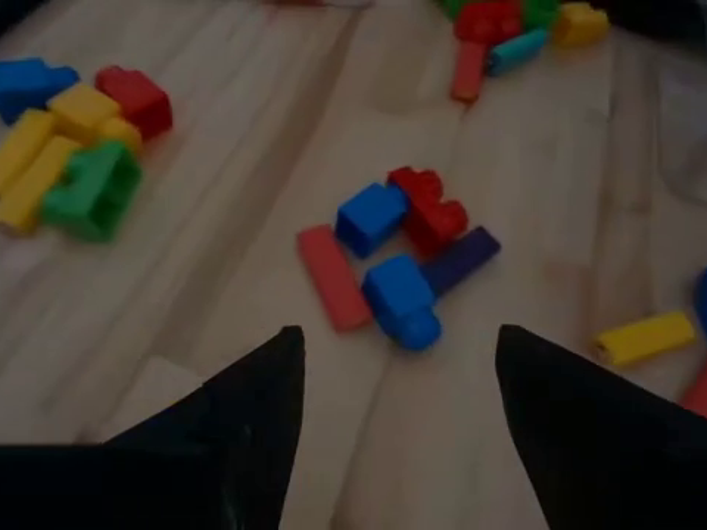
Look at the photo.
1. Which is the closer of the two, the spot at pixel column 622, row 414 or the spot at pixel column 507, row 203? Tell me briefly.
The closer one is the spot at pixel column 622, row 414.
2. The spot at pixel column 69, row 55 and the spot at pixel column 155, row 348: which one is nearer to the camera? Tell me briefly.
Going with the spot at pixel column 155, row 348.
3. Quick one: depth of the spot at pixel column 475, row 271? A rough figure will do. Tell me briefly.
The spot at pixel column 475, row 271 sits about 14 inches away.
